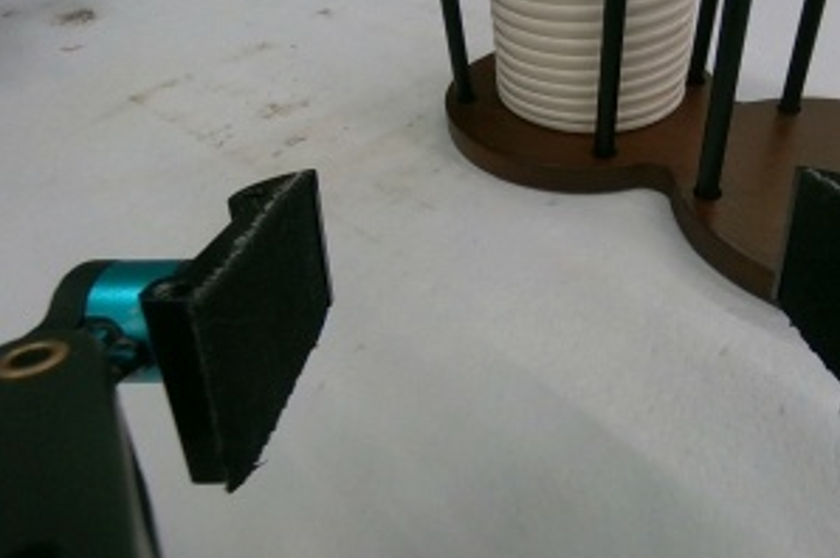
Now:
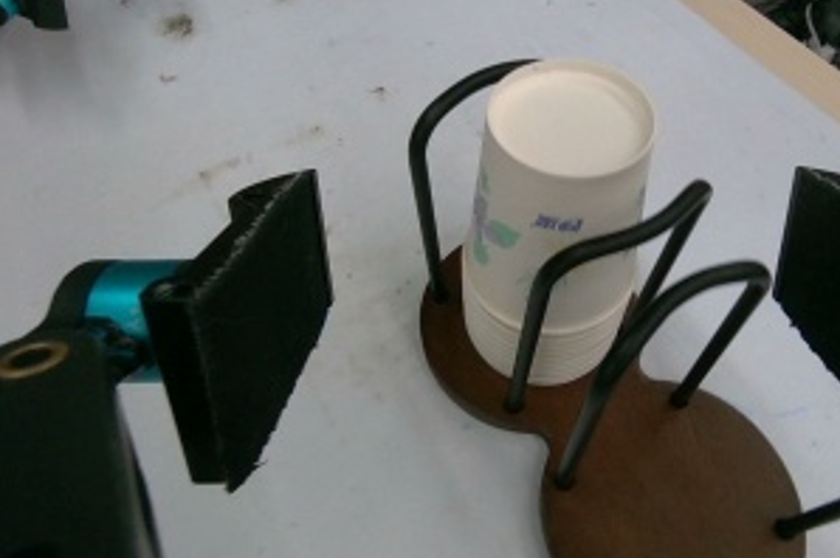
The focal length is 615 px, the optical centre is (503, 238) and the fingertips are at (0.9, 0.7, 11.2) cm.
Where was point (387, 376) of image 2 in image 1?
[429, 186]
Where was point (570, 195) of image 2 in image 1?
out of view
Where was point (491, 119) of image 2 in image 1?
out of view
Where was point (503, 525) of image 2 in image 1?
[652, 270]
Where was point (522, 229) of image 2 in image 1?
out of view
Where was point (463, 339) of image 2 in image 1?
[516, 122]
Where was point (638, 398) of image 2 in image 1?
[744, 118]
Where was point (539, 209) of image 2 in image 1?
out of view
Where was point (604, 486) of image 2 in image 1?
[762, 188]
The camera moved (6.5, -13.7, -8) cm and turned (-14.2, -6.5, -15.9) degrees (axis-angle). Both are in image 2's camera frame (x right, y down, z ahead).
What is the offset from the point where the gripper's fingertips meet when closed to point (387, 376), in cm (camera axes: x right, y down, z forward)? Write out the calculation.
In image 1: (429, 186)
Lens distortion: small
With the camera's turn undone = (429, 186) rotated by (14.2, 6.5, 15.9) degrees = (536, 19)
Parallax in y = 19 - 376 = -357 px
Pixels from centre = 19 - 238 = -219 px
Depth = (focal length × move down - pixels from centre × move ahead) / parallax = (615 × (-13.7) - (-219) × (-8)) / (-357) = (-8425.5 - 1752) / (-357) = -10177.5 / (-357) = 28.5 cm
Right of the camera = (x - centre x) × depth / focal length = (387 - 503) × 28.5 / 615 = -5.4 cm
Down from the camera = (y - centre y) × depth / focal length = (376 - 238) × 28.5 / 615 = 6.4 cm
Offset = (right, down, depth) - fingertips = (-5.4, 6.4, 28.5) - (0.9, 0.7, 11.2) = (-6.3, 5.7, 17.3) cm
Between the fingers? no
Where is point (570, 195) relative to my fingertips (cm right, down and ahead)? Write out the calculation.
In image 1: out of view, so can't triangulate
Depth ≈ 18.1 cm
Right of the camera = (x - centre x) × depth / focal length = (570 - 503) × 18.1 / 615 = 2.0 cm
Down from the camera = (y - centre y) × depth / focal length = (195 - 238) × 18.1 / 615 = -1.3 cm
Offset = (right, down, depth) - fingertips = (2.0, -1.3, 18.1) - (0.9, 0.7, 11.2) = (1.1, -2.0, 6.9) cm
Between the fingers? no
